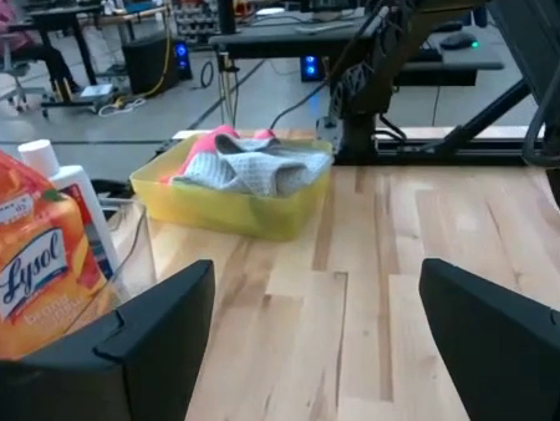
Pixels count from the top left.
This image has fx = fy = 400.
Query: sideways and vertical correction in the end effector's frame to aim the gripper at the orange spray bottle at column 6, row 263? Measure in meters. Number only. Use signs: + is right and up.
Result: -0.219, -0.089
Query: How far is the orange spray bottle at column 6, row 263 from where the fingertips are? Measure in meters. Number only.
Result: 0.291
